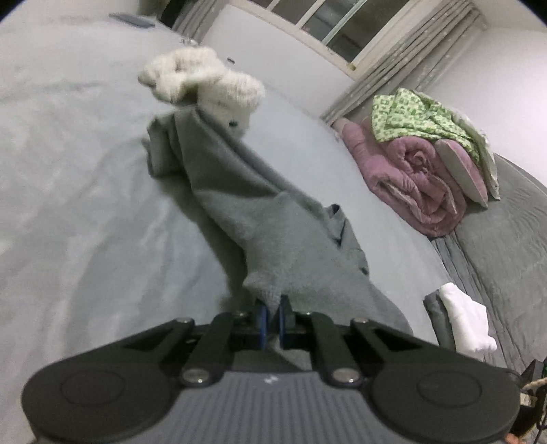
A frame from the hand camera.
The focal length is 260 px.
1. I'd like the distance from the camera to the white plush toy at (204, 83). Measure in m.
0.385m
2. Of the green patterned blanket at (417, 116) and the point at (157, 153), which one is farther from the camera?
The green patterned blanket at (417, 116)
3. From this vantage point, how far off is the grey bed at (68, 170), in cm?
18.5cm
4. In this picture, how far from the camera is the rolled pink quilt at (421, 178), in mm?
836mm
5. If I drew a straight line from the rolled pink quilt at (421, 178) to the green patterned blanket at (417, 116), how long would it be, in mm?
301mm
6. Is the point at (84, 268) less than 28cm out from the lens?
Yes
